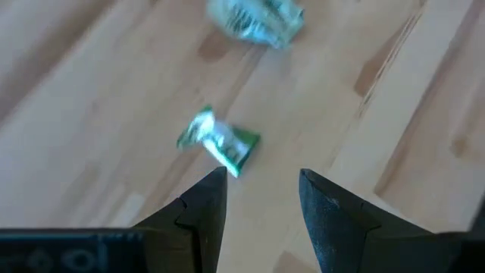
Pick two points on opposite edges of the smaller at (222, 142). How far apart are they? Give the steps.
Physical size ≈ 4.4 cm
Endpoints: (188, 124), (248, 157)
Apparent size = √((248 − 188)² + (157 − 124)²) = 68 px
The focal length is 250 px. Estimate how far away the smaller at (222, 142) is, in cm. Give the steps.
Distance = focal length × physical size / apparent size = 250 × 4.4 / 68 = 16.2 cm
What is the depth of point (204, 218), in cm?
6.8
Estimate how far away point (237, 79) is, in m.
0.171
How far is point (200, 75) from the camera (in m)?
0.166
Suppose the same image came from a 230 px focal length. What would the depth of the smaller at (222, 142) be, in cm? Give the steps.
Distance = focal length × physical size / apparent size = 230 × 4.4 / 68 = 14.9 cm
